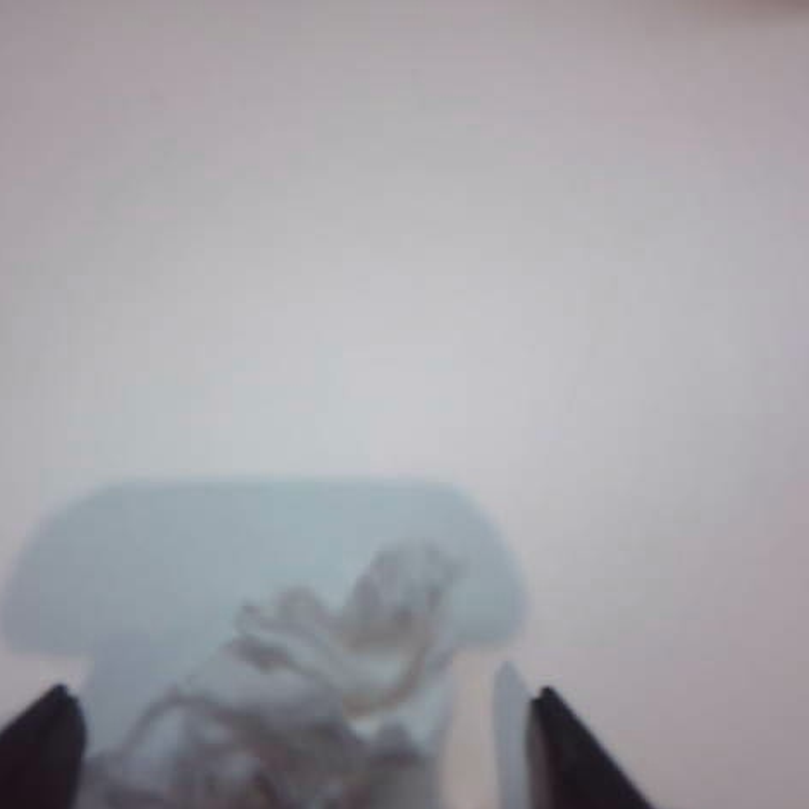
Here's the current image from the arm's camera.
- the blurred crumpled wad at pixel (338, 648) z-depth: 123 millimetres
- the blurred crumpled wad at pixel (338, 648) left-right offset: right: 2 millimetres
